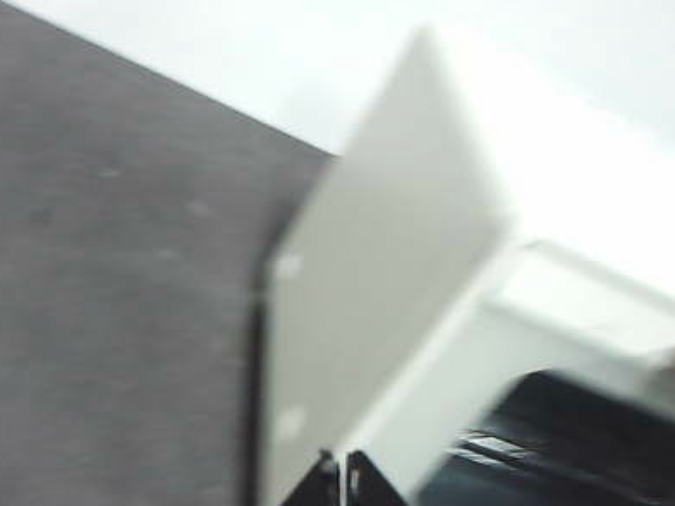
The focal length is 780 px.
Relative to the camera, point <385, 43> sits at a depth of 676 mm.
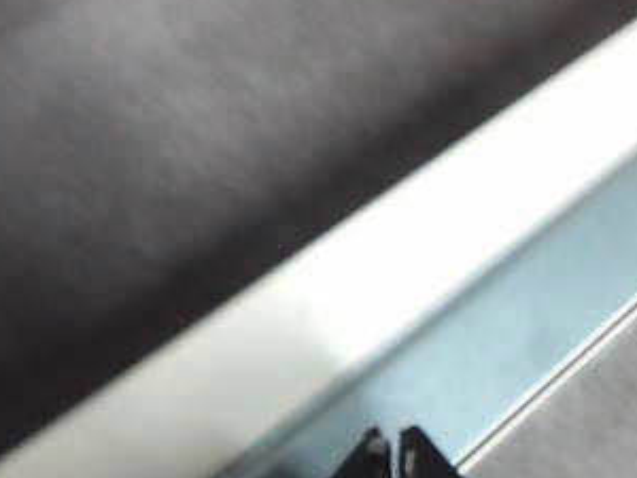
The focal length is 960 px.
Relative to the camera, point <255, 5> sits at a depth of 201 mm.
